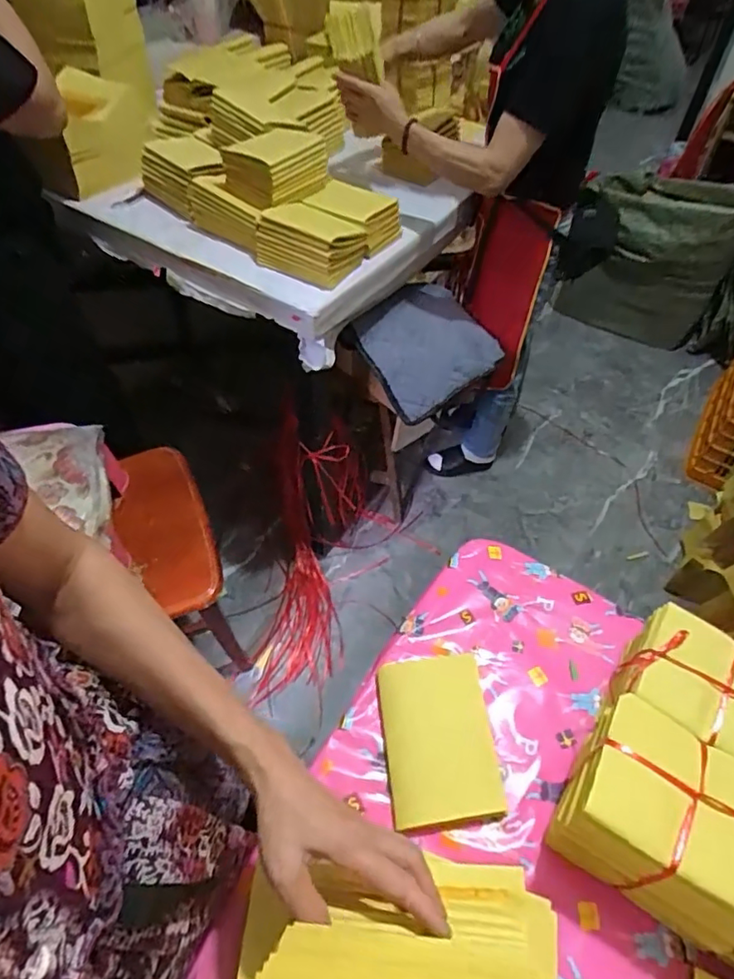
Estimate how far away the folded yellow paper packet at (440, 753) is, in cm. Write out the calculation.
Edges: (429, 657), (452, 826)
Physical size ≈ 18.5 cm
Size in pixels = √((452 − 429)² + (826 − 657)²) = 171 px
Focal length ≈ 560 px
Distance = focal length × physical size ÷ size in pixels = 560 × 18.5 ÷ 171 = 60.6 cm
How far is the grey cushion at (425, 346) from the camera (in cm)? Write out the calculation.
Edges: (393, 410), (493, 337)
Physical size ≈ 28.8 cm
Size in pixels = √((493 − 393)² + (410 − 337)²) = 124 px
Distance = focal length × physical size ÷ size in pixels = 560 × 28.8 ÷ 124 = 130.1 cm
